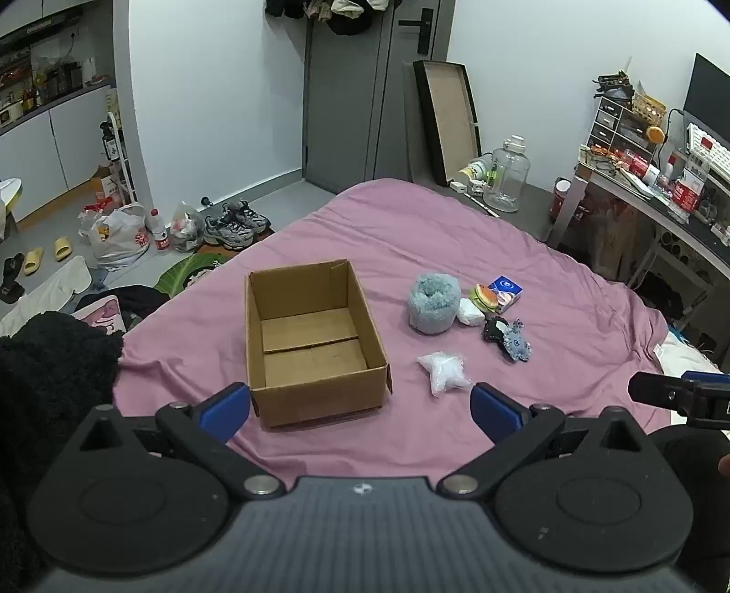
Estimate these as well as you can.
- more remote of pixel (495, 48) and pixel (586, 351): Pixel (495, 48).
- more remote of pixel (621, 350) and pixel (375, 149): Pixel (375, 149).
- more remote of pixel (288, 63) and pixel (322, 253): Pixel (288, 63).
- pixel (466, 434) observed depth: 377 mm.
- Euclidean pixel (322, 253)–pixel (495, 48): 1003 mm.
